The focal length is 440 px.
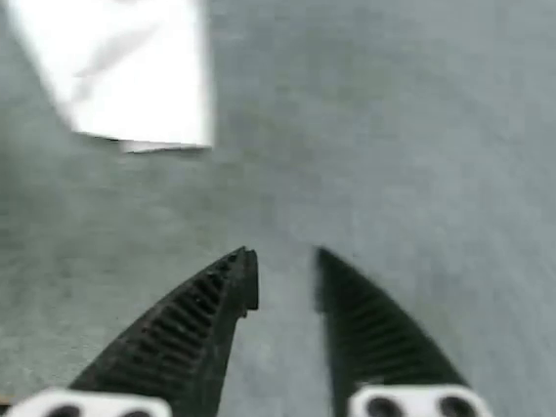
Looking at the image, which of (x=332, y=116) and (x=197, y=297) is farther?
(x=332, y=116)

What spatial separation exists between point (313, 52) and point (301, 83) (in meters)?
0.02

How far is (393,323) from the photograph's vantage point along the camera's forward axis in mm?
98

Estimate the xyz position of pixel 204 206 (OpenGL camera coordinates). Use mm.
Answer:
(-43, 1, -259)

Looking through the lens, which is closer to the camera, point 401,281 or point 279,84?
point 279,84

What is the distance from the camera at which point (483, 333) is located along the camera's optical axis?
11.98 inches

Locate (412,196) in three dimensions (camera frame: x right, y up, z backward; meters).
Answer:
(0.086, 0.007, -0.281)

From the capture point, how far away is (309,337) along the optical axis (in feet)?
0.93

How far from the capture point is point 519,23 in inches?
10.81

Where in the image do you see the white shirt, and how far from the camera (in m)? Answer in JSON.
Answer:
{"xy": [124, 62], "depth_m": 0.239}

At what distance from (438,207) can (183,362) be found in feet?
0.76

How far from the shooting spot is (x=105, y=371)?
86 mm

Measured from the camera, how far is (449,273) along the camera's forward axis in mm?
293

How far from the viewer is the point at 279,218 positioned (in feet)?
0.88

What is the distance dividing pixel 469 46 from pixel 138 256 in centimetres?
23.6

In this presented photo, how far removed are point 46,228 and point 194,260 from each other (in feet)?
0.27

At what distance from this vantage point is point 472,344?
0.30 m

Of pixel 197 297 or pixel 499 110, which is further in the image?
pixel 499 110
